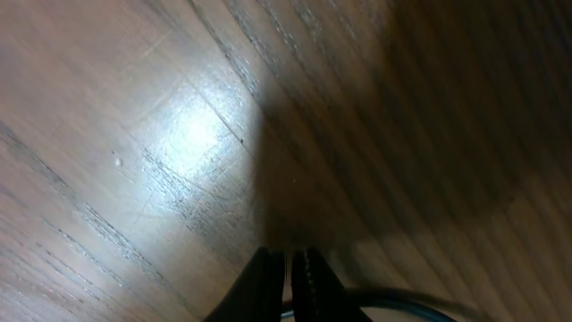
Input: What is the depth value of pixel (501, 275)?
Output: It's 0.103m away.
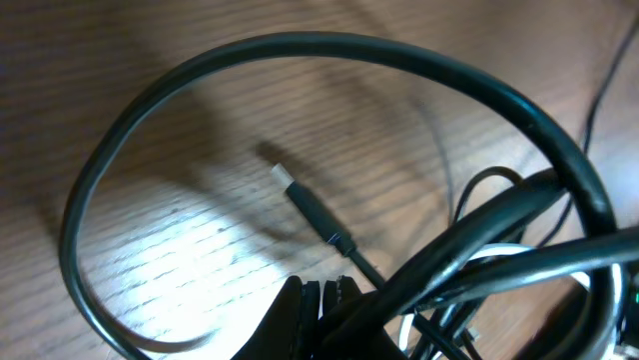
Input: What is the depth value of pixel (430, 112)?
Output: It's 0.186m away.
